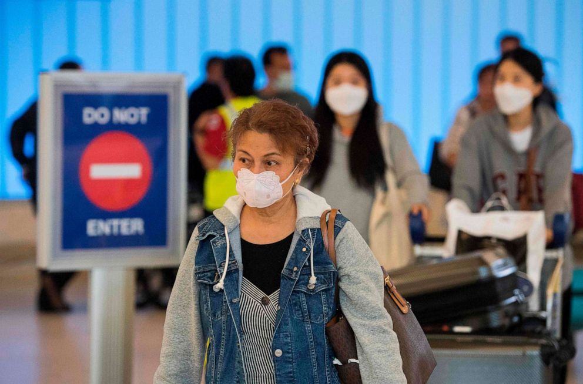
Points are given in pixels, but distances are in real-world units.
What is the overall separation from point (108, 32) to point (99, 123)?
1129cm

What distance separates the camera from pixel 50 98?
5914 mm

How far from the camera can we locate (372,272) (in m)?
4.22

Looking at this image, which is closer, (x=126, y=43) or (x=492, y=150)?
(x=492, y=150)

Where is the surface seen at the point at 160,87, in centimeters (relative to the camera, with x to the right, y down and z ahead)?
(-47, -37, 618)

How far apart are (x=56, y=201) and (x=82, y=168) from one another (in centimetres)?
15

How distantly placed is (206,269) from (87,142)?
191 cm

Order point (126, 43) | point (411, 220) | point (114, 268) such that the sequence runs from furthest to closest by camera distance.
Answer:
point (126, 43), point (411, 220), point (114, 268)

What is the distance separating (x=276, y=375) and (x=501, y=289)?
8.91 ft

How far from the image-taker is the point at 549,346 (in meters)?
5.94

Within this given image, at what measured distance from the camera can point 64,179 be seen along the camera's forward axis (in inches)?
236

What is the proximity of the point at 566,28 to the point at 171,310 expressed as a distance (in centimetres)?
1385

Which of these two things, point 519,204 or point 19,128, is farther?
point 19,128

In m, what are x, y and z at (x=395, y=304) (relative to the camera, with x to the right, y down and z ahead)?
(0.26, 0.28, 4.37)

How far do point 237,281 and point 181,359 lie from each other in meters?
0.28

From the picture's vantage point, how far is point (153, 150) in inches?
243

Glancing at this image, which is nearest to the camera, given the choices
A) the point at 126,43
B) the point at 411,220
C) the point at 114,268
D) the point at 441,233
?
the point at 114,268

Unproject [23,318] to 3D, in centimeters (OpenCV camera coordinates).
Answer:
(-194, 92, 1263)

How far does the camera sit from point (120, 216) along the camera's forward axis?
20.0 ft

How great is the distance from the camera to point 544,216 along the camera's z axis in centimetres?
809

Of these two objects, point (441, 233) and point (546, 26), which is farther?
point (546, 26)

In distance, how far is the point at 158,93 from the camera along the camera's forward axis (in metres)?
6.18

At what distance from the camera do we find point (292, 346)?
4.09 metres
